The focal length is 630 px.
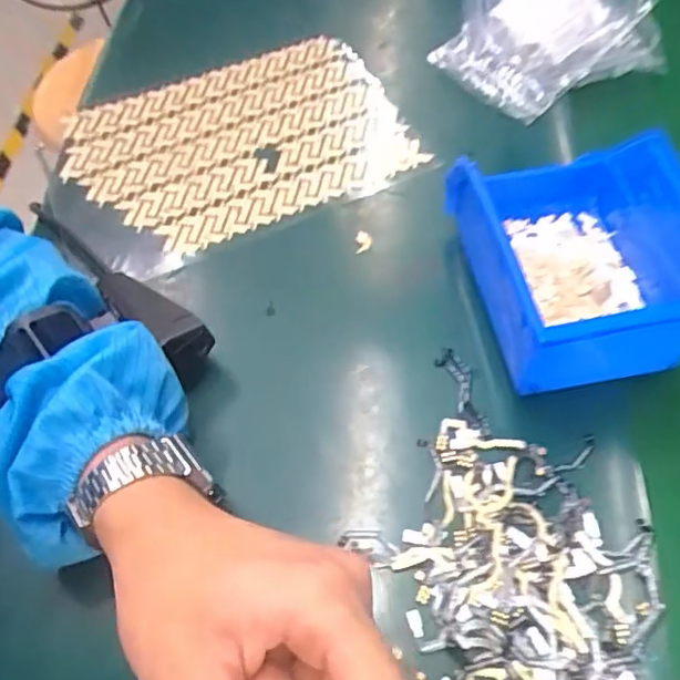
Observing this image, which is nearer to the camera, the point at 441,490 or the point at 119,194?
the point at 441,490

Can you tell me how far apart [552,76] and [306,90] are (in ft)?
0.595

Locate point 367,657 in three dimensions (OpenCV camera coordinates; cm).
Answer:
(0.8, 9.7, 19.1)

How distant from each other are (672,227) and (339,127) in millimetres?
230

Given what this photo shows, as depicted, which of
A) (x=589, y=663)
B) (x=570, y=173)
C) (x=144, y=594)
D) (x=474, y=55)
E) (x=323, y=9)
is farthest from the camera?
(x=323, y=9)

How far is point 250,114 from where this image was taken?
1.505 ft

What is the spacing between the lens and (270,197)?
1.365 ft

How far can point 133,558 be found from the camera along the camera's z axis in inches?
9.02

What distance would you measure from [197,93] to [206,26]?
0.786 ft

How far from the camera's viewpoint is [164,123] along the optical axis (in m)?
0.459

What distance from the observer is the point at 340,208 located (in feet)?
1.350

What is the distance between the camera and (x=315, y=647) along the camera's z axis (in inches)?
7.61

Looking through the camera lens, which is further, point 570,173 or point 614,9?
point 614,9

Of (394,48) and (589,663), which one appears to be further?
(394,48)

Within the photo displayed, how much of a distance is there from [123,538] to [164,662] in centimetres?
5.0

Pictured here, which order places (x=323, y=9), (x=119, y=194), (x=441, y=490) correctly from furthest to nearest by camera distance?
(x=323, y=9)
(x=119, y=194)
(x=441, y=490)

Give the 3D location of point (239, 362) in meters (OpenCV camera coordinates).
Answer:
(-0.058, 0.013, 0.361)

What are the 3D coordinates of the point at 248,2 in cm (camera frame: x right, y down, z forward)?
(-8.6, -31.8, 59.1)

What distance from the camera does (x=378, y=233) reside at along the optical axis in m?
0.397

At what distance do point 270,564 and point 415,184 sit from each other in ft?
0.925

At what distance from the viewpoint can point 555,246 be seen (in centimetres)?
37.7

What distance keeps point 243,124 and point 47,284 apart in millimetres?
209

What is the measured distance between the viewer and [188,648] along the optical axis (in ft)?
0.671
